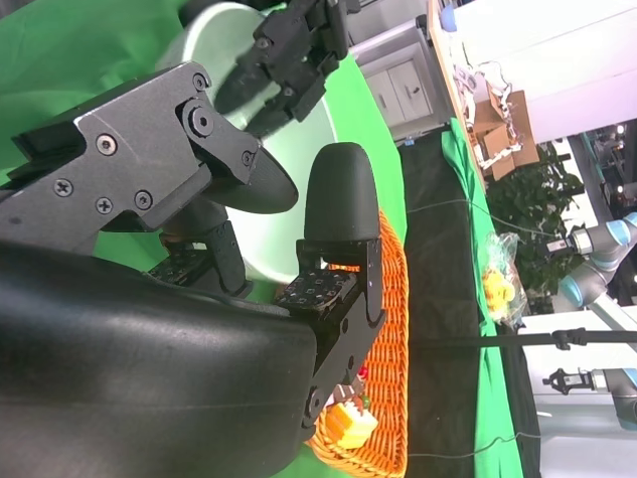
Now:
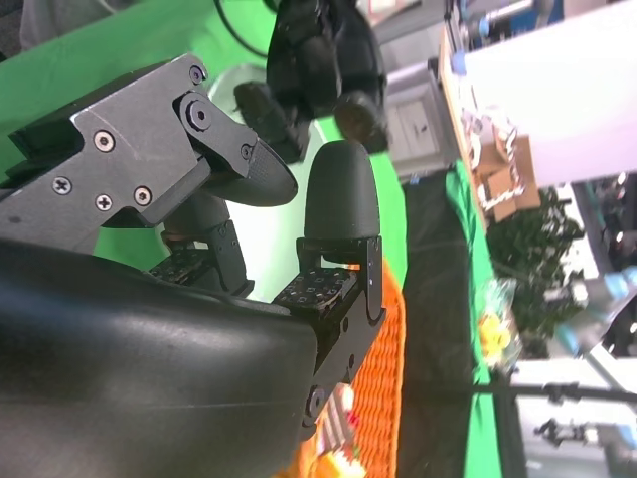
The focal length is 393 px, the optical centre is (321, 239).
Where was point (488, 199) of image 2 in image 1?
[486, 158]
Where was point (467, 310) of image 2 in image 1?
[470, 267]
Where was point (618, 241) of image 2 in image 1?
[619, 193]
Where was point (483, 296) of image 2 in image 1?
[486, 251]
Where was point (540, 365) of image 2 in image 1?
[546, 317]
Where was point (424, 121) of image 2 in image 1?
[416, 82]
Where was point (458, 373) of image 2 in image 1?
[465, 329]
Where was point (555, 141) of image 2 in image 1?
[552, 93]
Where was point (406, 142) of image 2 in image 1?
[399, 105]
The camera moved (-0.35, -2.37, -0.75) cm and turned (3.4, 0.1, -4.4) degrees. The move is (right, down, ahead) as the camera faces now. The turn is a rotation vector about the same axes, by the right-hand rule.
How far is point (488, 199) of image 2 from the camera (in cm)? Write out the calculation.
In image 1: (486, 158)
Lens distortion: small
With the camera's turn undone = (486, 158) rotated by (-3.4, -0.1, 4.4) degrees = (488, 195)
Parallax in y = 195 - 199 = -4 px, too small to triangulate
Estimated depth ≈ 225.4 cm
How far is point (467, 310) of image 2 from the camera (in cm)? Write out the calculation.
In image 1: (470, 267)
Lens distortion: small
With the camera's turn undone = (470, 267) rotated by (-3.4, -0.1, 4.4) degrees = (467, 302)
Parallax in y = 302 - 310 = -8 px, too small to triangulate
Estimated depth ≈ 100.4 cm
